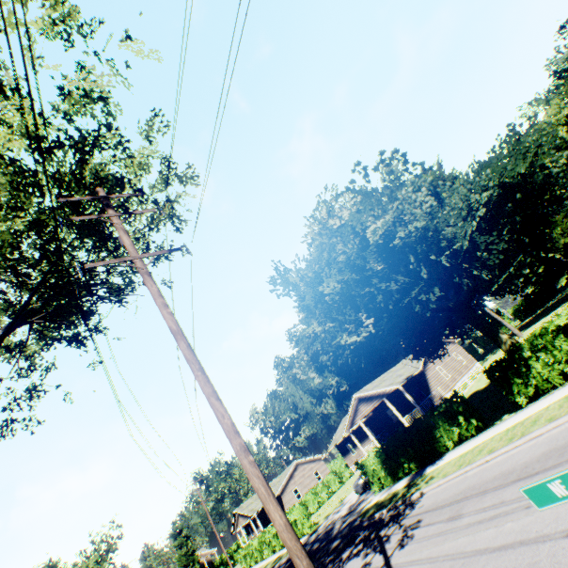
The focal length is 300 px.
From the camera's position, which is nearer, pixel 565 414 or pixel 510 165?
pixel 565 414

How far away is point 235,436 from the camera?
15.2 feet

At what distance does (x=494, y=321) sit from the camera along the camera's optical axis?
5502 centimetres

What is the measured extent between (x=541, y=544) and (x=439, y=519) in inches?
201

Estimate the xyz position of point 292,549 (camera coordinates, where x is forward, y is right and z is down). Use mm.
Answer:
(3883, 118, 3444)

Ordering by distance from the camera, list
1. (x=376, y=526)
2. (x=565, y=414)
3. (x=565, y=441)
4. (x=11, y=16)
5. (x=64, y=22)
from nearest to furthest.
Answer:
(x=11, y=16)
(x=64, y=22)
(x=565, y=441)
(x=565, y=414)
(x=376, y=526)

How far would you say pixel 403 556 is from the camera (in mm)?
9717

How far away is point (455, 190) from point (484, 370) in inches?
342

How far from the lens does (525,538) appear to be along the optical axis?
636 centimetres

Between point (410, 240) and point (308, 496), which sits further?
point (308, 496)

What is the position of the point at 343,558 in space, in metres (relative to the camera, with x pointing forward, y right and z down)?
(14.01, 2.80, 12.81)

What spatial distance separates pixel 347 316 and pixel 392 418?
28.6 meters

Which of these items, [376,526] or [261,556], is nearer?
[376,526]

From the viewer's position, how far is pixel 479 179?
1382 cm

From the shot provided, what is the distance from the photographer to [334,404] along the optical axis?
60.2 meters

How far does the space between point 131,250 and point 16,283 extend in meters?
10.4

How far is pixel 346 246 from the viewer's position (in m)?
15.1

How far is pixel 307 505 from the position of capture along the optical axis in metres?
37.9

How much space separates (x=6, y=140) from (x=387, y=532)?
1894cm

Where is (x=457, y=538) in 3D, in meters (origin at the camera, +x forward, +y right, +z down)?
(8.30, 4.79, 7.01)

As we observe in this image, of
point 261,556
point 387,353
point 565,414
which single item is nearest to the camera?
point 565,414

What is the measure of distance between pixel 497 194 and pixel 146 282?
13.6m

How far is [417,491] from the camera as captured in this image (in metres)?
14.2
